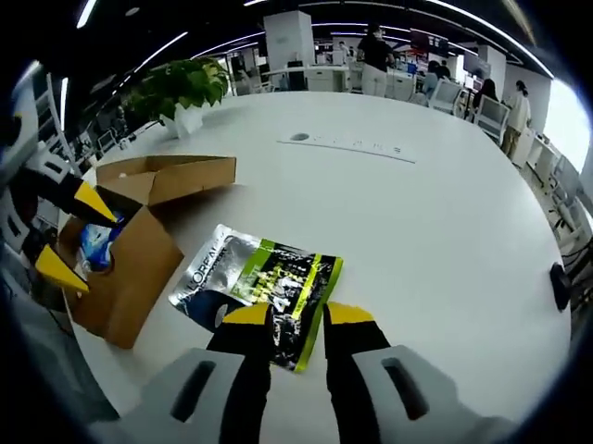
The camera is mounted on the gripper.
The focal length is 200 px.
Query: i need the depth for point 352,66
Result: 2024 mm
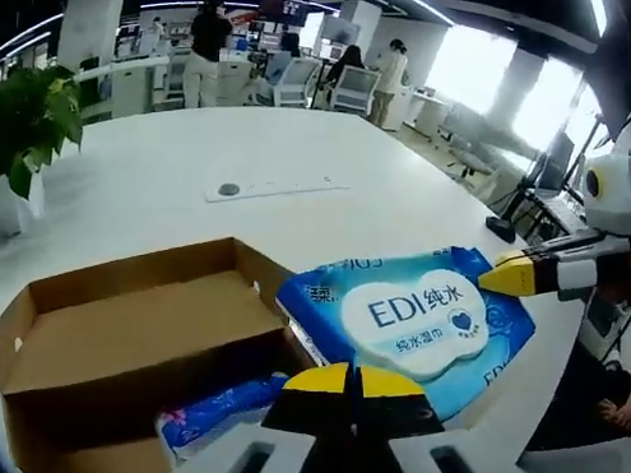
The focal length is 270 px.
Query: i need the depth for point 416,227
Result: 505 mm
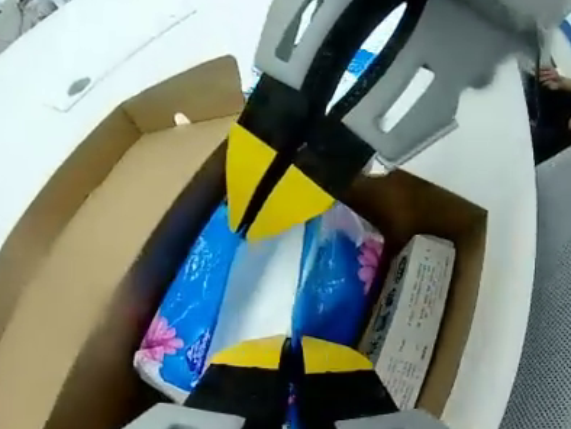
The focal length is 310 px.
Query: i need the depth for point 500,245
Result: 227 mm
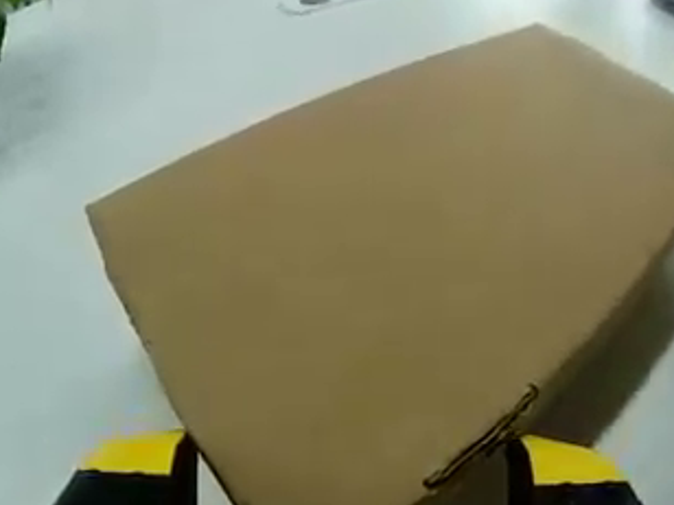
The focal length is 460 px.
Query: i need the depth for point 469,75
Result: 203 mm
